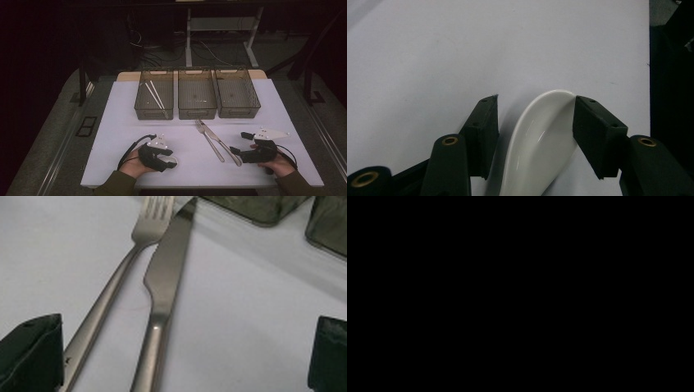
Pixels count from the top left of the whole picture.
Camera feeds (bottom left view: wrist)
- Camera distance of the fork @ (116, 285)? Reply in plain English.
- The fork @ (116, 285) appears at a camera distance of 19.2 cm.
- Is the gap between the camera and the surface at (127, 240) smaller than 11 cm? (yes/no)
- No
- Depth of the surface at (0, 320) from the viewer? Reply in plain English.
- The distance from the camera to the surface at (0, 320) is 18.1 cm.
